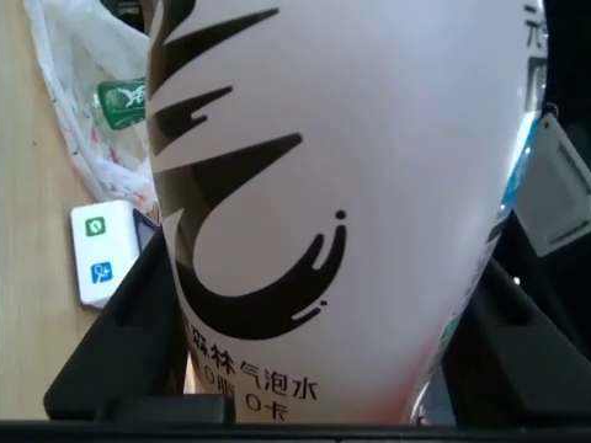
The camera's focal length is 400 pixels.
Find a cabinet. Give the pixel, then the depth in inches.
This image doesn't seem to have a cabinet in it.
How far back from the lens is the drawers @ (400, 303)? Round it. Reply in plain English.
The camera can't see the drawers from here.
